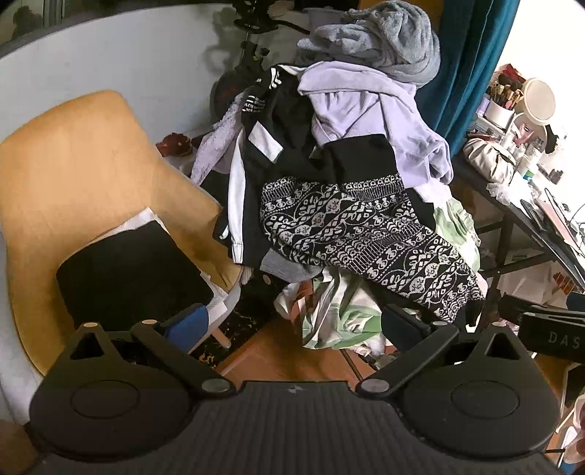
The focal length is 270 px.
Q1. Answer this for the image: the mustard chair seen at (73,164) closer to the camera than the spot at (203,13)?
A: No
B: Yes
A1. B

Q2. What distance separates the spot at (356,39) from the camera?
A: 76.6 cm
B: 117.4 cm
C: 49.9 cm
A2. C

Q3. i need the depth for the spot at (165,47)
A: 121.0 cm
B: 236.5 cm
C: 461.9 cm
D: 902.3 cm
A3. A

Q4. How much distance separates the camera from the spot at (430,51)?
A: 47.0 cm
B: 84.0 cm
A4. A

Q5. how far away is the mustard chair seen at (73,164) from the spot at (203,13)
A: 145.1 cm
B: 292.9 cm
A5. A

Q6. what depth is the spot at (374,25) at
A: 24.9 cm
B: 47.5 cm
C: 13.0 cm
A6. B

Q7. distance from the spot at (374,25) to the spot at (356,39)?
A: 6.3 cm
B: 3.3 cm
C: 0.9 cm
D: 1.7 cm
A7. A

